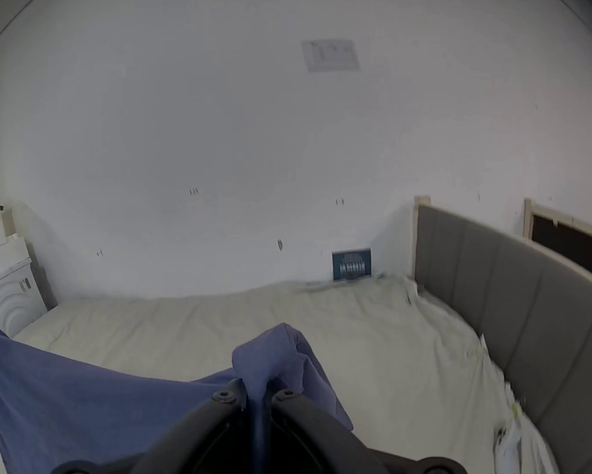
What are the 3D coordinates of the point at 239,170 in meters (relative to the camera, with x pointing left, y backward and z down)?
(0.227, -0.982, -0.277)

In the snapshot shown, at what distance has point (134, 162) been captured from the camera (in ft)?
3.099

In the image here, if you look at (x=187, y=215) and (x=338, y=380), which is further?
(x=187, y=215)

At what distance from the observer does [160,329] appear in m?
0.754

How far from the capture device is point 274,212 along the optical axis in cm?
102.7

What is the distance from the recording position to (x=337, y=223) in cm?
104.3

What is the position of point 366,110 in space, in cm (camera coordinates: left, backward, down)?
(-30.2, -93.5, -52.6)

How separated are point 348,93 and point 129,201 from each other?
1.083m

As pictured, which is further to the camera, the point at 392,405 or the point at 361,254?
the point at 361,254

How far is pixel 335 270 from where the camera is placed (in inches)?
42.86

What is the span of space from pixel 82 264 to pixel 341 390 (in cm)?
146.4

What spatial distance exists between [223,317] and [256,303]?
142 millimetres

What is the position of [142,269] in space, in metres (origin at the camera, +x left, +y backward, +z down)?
(0.764, -1.062, 0.147)

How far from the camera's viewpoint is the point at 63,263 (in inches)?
40.93

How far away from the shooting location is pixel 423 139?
3.150ft

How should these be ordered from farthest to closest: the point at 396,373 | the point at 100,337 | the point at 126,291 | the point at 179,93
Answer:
the point at 126,291 > the point at 179,93 > the point at 100,337 > the point at 396,373

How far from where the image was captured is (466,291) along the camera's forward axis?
59.4cm

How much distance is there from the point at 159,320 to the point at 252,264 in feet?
1.520

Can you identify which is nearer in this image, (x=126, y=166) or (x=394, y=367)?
(x=394, y=367)

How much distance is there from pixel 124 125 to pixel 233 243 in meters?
0.782

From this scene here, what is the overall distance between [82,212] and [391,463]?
1499 mm

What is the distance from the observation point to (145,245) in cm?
103.7

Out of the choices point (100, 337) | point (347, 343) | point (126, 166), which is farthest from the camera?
point (126, 166)
